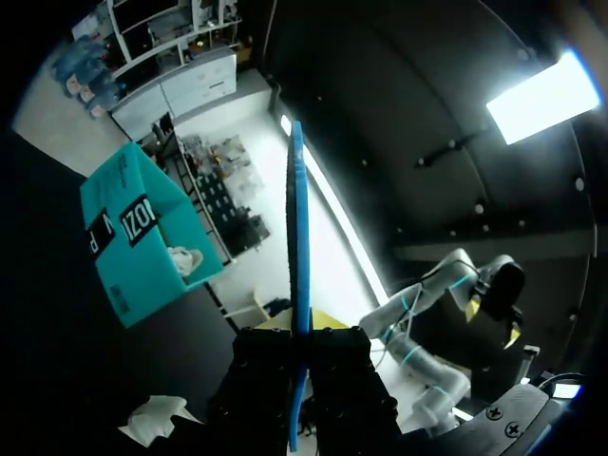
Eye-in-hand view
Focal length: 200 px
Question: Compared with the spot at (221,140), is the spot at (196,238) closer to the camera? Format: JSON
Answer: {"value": true}

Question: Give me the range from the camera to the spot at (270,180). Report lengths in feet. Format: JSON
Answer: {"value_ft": 10.9}

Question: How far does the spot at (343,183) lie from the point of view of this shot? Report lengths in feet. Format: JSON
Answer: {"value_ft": 10.8}

